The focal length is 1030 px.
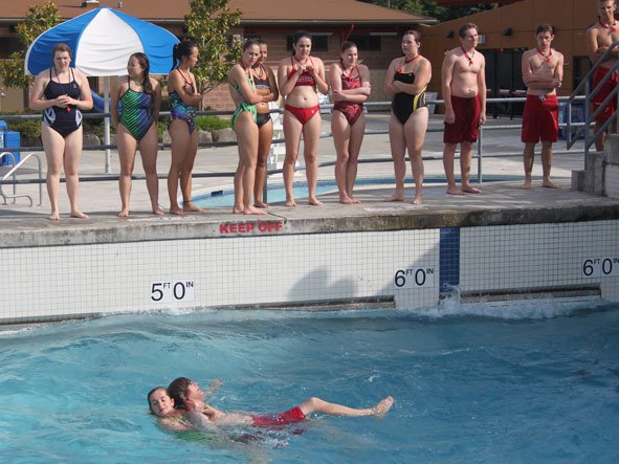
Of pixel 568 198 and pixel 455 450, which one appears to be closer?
pixel 455 450

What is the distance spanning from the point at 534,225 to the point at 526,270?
46 centimetres

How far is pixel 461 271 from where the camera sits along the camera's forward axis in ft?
33.4

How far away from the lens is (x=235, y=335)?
9.32 meters

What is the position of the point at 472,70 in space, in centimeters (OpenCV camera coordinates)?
(174, -172, 1104)

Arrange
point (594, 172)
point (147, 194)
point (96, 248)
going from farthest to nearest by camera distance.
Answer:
point (147, 194), point (594, 172), point (96, 248)

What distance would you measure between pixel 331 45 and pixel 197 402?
3048 centimetres

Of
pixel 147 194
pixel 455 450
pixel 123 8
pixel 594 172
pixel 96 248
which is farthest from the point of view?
pixel 123 8

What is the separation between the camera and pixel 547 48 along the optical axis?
11.4 metres

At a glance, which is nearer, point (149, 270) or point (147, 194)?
point (149, 270)

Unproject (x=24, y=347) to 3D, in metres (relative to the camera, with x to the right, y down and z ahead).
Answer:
(-2.45, 0.99, 8.92)

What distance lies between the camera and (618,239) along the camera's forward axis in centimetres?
1056

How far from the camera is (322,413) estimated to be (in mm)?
7500

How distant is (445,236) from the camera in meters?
10.1

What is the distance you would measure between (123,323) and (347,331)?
2.06m

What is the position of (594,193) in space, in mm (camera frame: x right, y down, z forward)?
(3098, -421, 11247)

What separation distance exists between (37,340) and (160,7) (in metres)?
26.0

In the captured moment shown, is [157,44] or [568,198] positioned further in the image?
[157,44]

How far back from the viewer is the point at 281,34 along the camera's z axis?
1392 inches

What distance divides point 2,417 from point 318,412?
2.37m

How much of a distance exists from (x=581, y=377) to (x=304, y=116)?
3.74 metres

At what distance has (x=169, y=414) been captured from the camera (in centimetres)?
722

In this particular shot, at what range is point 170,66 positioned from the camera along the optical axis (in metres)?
16.5
